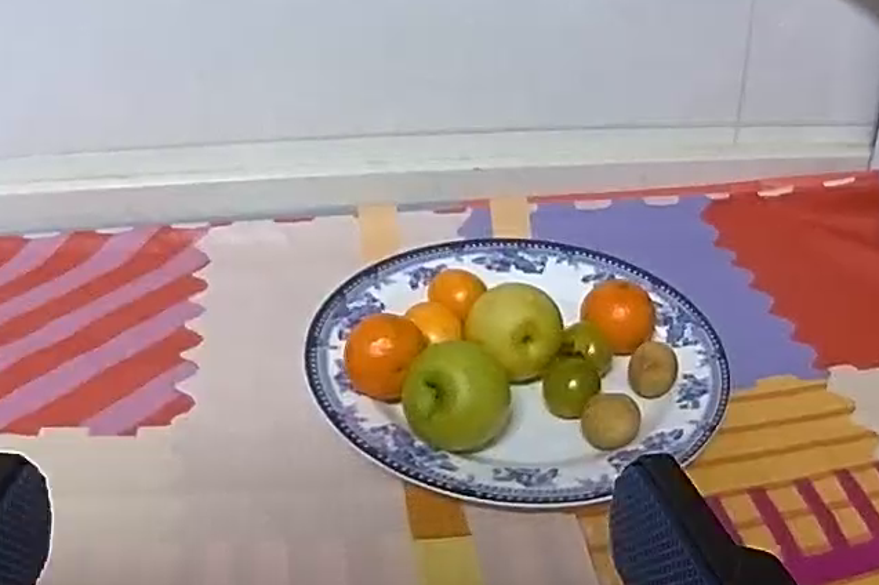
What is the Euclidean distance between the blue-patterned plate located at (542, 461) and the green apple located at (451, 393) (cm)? Approximately 5.4 cm.
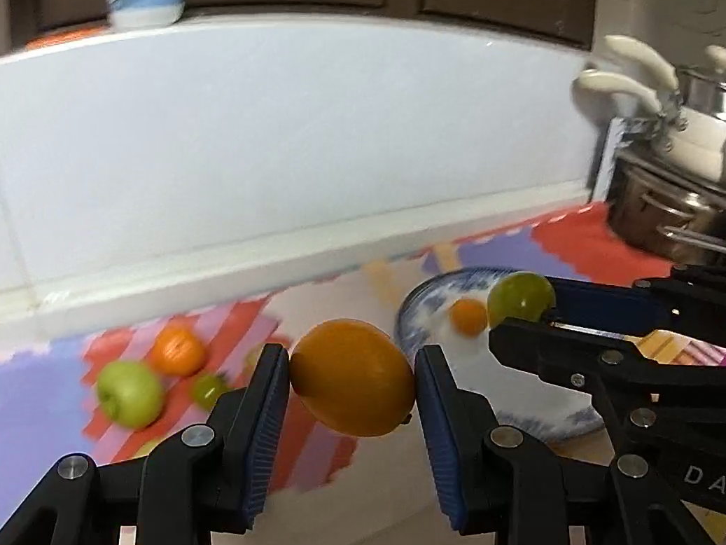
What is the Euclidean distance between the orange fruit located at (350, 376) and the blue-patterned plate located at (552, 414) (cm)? Approximately 24.2 cm.
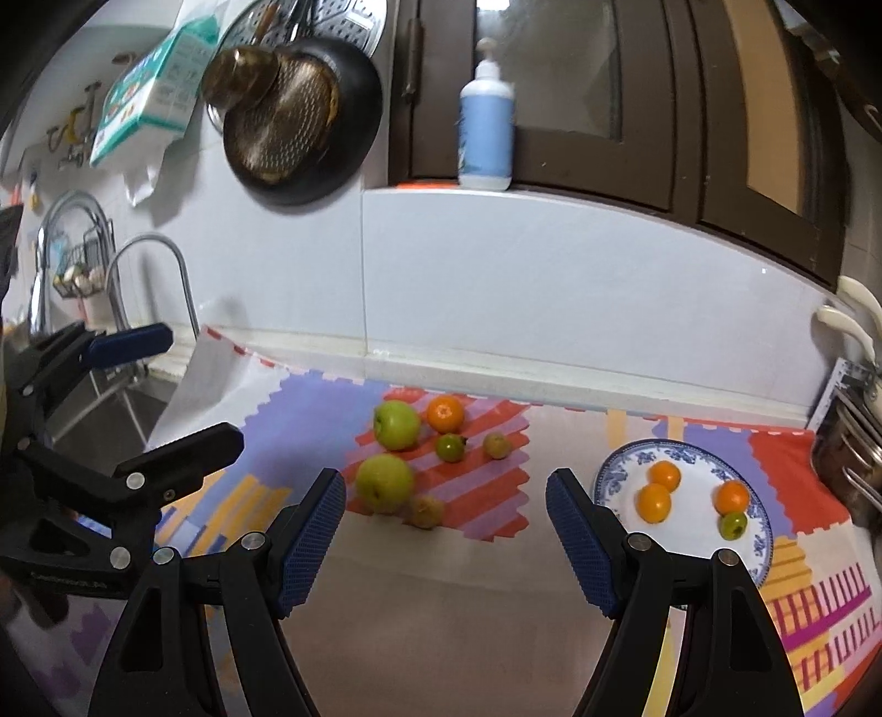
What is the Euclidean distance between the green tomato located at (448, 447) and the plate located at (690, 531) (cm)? Approximately 25.5 cm.
